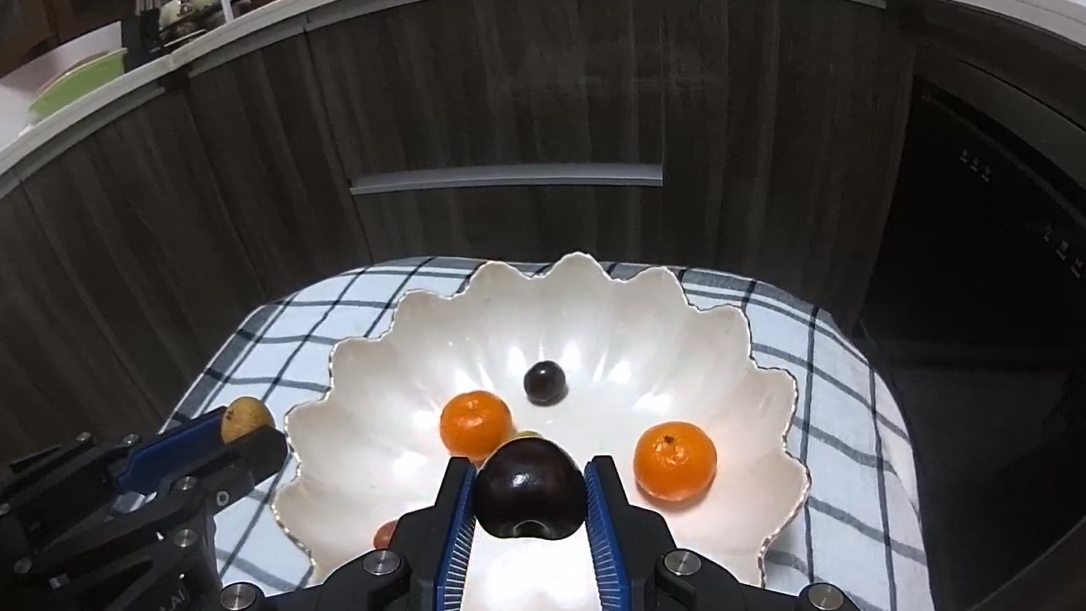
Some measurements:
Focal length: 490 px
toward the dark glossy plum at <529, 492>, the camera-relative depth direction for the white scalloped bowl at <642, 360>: closer
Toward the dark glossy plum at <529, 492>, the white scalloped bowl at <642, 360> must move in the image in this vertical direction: down.
